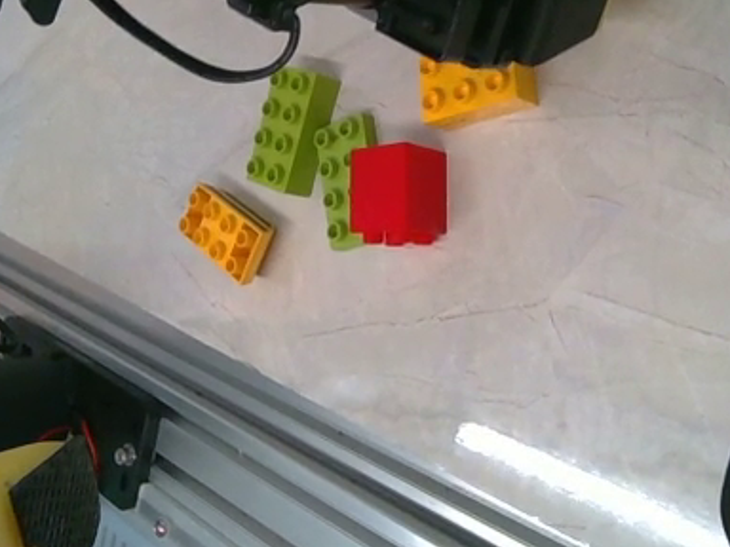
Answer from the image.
Along the image's vertical axis, the yellow brick at pixel column 229, row 232 is displaced from the lime green brick at pixel column 301, row 99 in this direction: down.
For the red cube at pixel column 398, row 179 to get to the yellow brick at pixel column 229, row 232, it must be dragged across the image to the left.
